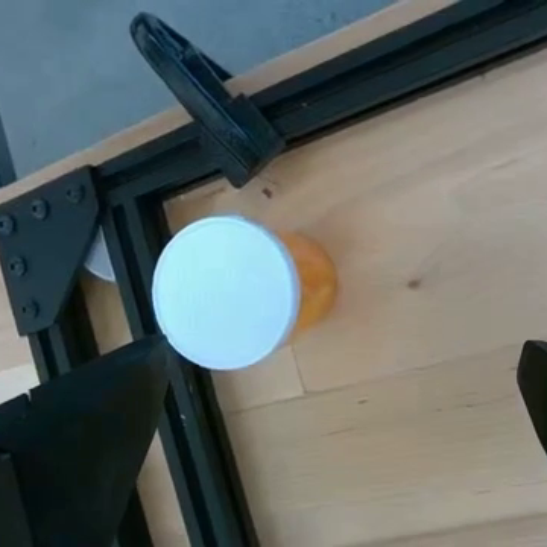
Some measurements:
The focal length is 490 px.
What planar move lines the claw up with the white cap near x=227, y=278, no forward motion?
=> Move 1.3 inches left and 0.2 inches up.
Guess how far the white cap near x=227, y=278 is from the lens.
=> 5.7 inches, roughly.
